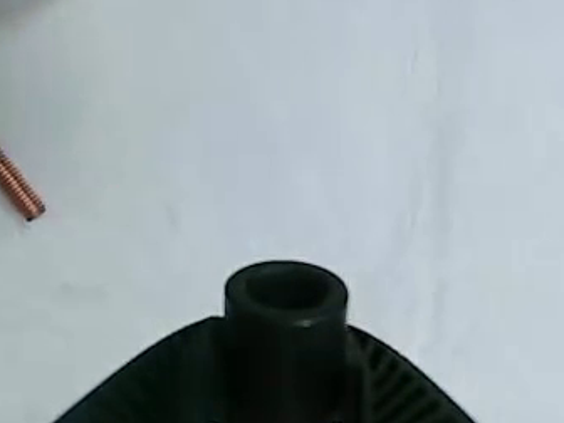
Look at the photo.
[request] Depth of the white table near 459,88 from the viewer in cm? Digits only.
[reply] 27.9
[request] The short black plastic sleeve near 284,375 is how far from the camera in cm? Digits only.
[reply] 11.7
[request] How far back from the lens is the spot at pixel 408,192 in cm? Digits only.
[reply] 27.8
[request] Is the spot at pixel 544,202 more than 40 cm from where the picture was taken? (Y/N)
[reply] N.
